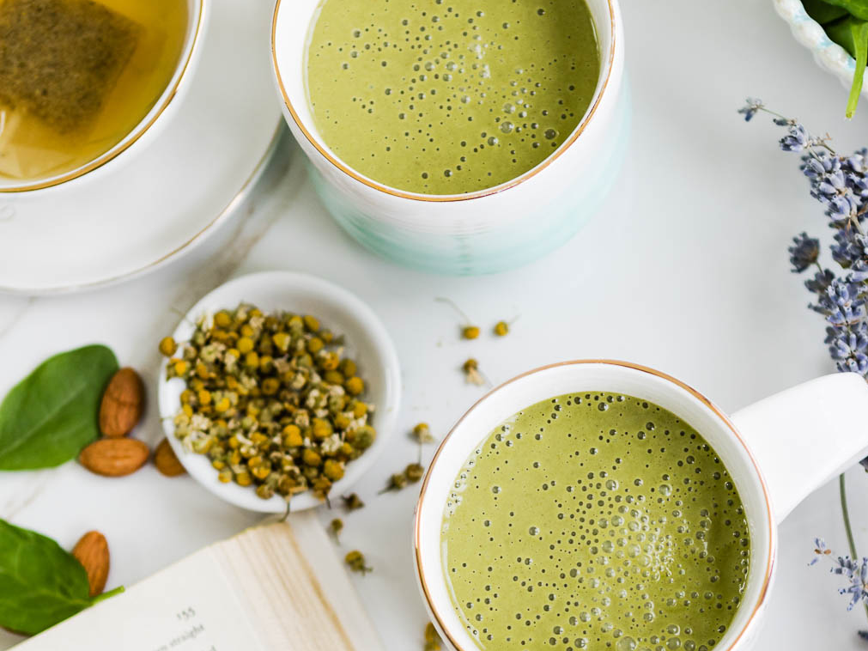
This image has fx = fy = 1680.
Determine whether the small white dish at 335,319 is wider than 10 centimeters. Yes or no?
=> No.
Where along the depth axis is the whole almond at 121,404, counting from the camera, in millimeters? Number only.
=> 510
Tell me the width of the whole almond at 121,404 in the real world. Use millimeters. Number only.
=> 13
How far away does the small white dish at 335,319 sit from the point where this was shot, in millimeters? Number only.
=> 513
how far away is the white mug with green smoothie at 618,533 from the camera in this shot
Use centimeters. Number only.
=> 44.3
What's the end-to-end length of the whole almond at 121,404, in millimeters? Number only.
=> 21
